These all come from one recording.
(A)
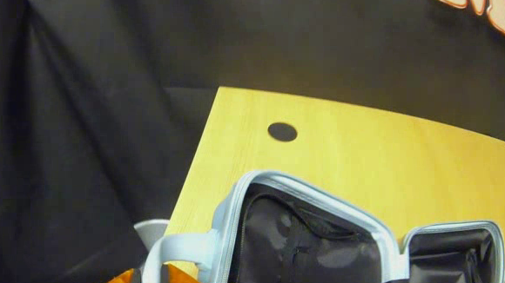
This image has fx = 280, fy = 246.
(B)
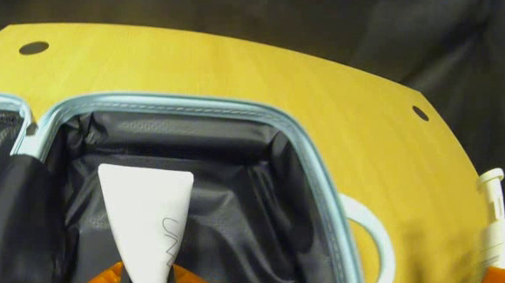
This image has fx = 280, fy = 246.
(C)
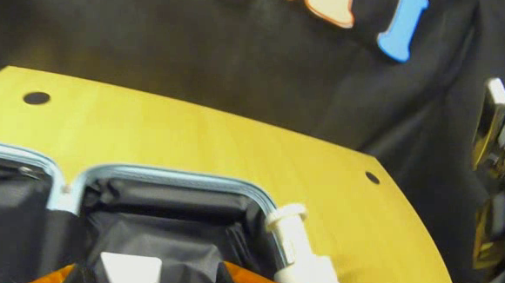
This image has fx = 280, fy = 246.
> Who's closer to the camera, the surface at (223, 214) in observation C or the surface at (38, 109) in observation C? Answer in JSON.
{"answer": "surface at (223, 214) in observation C"}
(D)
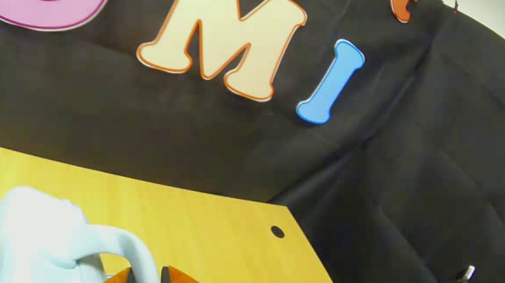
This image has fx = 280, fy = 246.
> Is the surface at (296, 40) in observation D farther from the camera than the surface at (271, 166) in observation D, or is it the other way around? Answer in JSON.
{"answer": "surface at (271, 166) in observation D"}
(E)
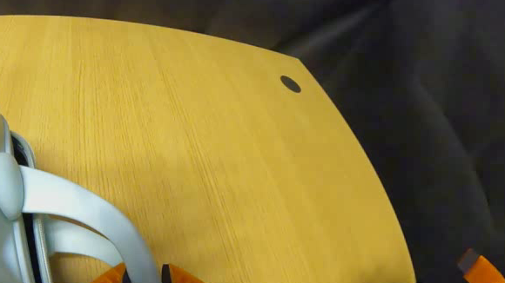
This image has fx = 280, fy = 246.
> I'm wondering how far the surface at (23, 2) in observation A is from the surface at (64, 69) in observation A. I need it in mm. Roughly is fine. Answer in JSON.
{"answer_mm": 207}
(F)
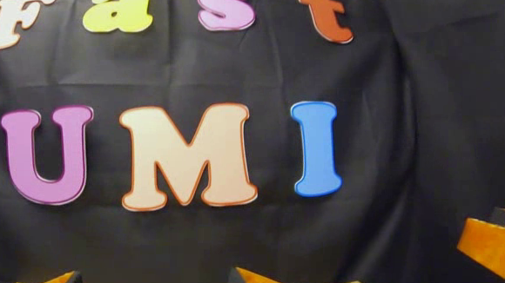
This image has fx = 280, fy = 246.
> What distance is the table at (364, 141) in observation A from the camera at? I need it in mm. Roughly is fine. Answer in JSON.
{"answer_mm": 554}
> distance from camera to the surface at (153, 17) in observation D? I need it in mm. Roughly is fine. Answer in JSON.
{"answer_mm": 467}
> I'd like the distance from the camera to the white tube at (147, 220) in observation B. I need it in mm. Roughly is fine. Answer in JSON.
{"answer_mm": 123}
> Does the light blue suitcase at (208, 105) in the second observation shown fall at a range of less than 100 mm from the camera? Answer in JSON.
{"answer": false}
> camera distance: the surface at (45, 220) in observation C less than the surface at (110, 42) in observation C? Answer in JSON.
{"answer": true}
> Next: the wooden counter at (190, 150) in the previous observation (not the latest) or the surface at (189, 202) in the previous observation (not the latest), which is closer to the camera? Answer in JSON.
{"answer": "surface at (189, 202) in the previous observation (not the latest)"}
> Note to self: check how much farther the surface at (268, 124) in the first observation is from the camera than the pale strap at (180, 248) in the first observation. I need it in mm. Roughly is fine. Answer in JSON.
{"answer_mm": 406}
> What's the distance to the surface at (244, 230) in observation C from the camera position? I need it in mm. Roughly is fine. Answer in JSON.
{"answer_mm": 313}
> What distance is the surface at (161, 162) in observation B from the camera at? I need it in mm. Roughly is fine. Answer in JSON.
{"answer_mm": 234}
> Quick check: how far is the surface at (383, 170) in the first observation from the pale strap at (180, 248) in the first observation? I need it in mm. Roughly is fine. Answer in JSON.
{"answer_mm": 457}
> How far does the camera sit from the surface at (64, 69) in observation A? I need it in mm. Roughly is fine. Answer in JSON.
{"answer_mm": 495}
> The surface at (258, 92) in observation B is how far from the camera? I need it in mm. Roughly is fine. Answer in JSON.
{"answer_mm": 427}
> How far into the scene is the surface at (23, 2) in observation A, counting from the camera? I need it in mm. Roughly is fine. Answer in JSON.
{"answer_mm": 355}
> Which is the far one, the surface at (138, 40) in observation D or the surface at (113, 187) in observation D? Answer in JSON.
{"answer": "surface at (113, 187) in observation D"}
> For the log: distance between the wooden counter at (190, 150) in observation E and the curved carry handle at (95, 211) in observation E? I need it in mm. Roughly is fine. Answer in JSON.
{"answer_mm": 227}
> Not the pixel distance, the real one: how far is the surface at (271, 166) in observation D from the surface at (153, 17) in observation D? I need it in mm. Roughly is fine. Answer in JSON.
{"answer_mm": 594}
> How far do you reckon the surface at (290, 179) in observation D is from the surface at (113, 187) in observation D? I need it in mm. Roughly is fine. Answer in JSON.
{"answer_mm": 589}
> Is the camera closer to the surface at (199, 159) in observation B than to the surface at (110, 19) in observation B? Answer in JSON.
{"answer": true}
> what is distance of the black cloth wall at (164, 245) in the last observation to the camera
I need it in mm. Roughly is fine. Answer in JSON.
{"answer_mm": 675}
